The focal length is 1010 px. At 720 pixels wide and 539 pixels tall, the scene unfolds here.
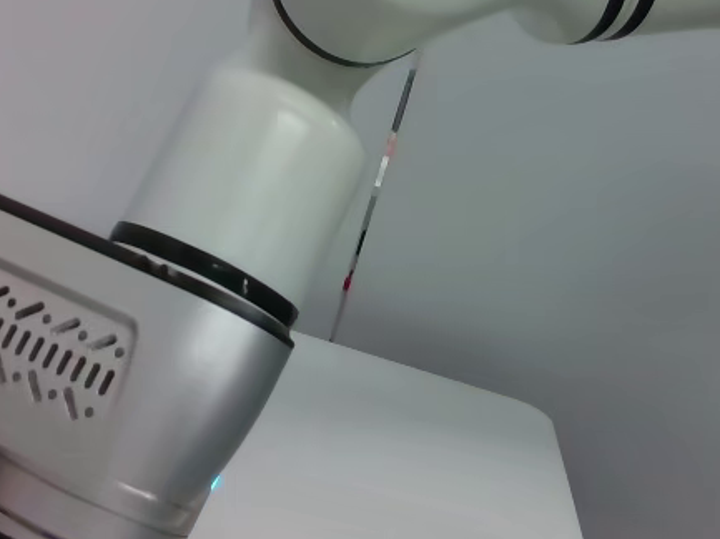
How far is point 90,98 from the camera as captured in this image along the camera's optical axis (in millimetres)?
837

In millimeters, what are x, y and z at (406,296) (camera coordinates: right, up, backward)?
(40, -24, -874)

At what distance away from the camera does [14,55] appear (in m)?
0.826

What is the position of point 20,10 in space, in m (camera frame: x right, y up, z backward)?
(-0.271, 0.208, -0.815)

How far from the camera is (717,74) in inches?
31.26

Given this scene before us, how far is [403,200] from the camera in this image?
33.52 inches

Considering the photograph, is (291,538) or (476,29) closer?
(291,538)

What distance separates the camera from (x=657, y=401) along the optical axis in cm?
87.4

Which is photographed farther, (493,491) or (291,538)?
(493,491)

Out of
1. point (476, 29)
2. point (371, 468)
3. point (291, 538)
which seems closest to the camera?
point (291, 538)

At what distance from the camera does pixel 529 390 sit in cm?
88.4

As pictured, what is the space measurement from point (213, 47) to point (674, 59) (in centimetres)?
36.7

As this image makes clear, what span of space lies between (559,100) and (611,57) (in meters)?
0.052

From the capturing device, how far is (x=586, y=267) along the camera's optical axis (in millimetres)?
848

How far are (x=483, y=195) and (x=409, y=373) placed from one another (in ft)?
0.527

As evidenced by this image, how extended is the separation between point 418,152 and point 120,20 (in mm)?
263

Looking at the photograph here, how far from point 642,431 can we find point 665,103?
0.284 m

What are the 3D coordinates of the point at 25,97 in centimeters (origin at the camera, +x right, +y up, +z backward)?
(-27.4, 14.2, -83.7)

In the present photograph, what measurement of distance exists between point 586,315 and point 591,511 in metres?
0.186

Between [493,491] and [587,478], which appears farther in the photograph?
[587,478]

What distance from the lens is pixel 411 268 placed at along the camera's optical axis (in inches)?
34.13

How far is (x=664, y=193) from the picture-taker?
824mm

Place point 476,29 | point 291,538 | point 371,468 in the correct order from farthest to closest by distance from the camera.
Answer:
point 476,29, point 371,468, point 291,538
